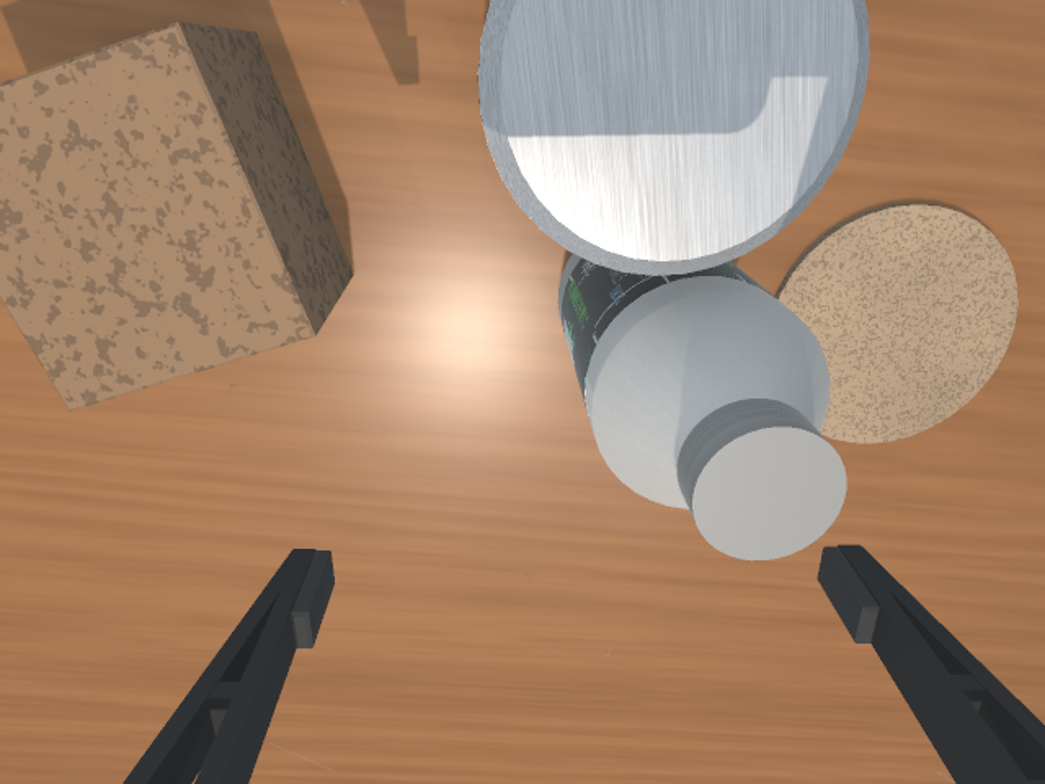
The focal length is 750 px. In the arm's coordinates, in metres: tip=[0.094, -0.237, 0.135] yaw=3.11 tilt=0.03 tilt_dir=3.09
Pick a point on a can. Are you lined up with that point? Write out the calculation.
Can: pixel (670, 120)
Spot straight below the gripper: (525, 279)
Error right in the image ≈ 0.021 m
Error up in the image ≈ 0.061 m
Image right, in the arm's axes = (cos(yaw), sin(yaw)) = (cos(3.11), sin(3.11)) = (-1.000, 0.032)
Image up, in the arm's axes = (-sin(yaw), cos(yaw)) = (-0.032, -1.000)
Move = error right × image right + error up × image up = 0.021 × (-1.000, 0.032) + 0.061 × (-0.032, -1.000) = (-0.023, -0.060) m
Goal = tip + move = (0.094, -0.237) + (-0.023, -0.060) = (0.071, -0.297) m
Length of the move = √((-0.023)² + (-0.060)²) = 0.064 m
Lined up (within 0.02 m)? 0.064 ≥ 0.02, so no
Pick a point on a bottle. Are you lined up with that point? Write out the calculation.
Bottle: pixel (707, 400)
Spot straight below the gripper: (525, 279)
Error right in the image ≈ 0.032 m
Error up in the image ≈ 0.006 m (measured parallel to the ground, though from here the point appears below the landing spot)
Image right, in the arm's axes = (cos(yaw), sin(yaw)) = (cos(3.11), sin(3.11)) = (-1.000, 0.032)
Image up, in the arm's axes = (-sin(yaw), cos(yaw)) = (-0.032, -1.000)
Move = error right × image right + error up × image up = 0.032 × (-1.000, 0.032) + 0.006 × (-0.032, -1.000) = (-0.032, -0.005) m
Goal = tip + move = (0.094, -0.237) + (-0.032, -0.005) = (0.062, -0.242) m
Length of the move = √((-0.032)² + (-0.005)²) = 0.032 m
Lined up (within 0.02 m)? 0.032 ≥ 0.02, so no
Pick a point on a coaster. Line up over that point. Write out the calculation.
Coaster: pixel (903, 316)
Spot straight below the gripper: (525, 279)
Error right in the image ≈ 0.136 m
Error up in the image ≈ -0.013 m
Image right, in the arm's axes = (cos(yaw), sin(yaw)) = (cos(3.11), sin(3.11)) = (-1.000, 0.032)
Image up, in the arm's axes = (-sin(yaw), cos(yaw)) = (-0.032, -1.000)
Move = error right × image right + error up × image up = 0.136 × (-1.000, 0.032) + (-0.013) × (-0.032, -1.000) = (-0.136, 0.017) m
Goal = tip + move = (0.094, -0.237) + (-0.136, 0.017) = (-0.042, -0.220) m
Length of the move = √((-0.136)² + 0.017²) = 0.137 m
Lined up to begin with (within 0.02 m)? 0.137 ≥ 0.02, so no
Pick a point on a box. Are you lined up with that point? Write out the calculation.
Box: pixel (159, 213)
Spot straight below the gripper: (525, 279)
Error right in the image ≈ -0.095 m
Error up in the image ≈ 0.035 m
Image right, in the arm's axes = (cos(yaw), sin(yaw)) = (cos(3.11), sin(3.11)) = (-1.000, 0.032)
Image up, in the arm's axes = (-sin(yaw), cos(yaw)) = (-0.032, -1.000)
Move = error right × image right + error up × image up = -0.095 × (-1.000, 0.032) + 0.035 × (-0.032, -1.000) = (0.094, -0.038) m
Goal = tip + move = (0.094, -0.237) + (0.094, -0.038) = (0.188, -0.275) m
Length of the move = √(0.094² + (-0.038)²) = 0.101 m
Lined up (within 0.02 m)? 0.101 ≥ 0.02, so no
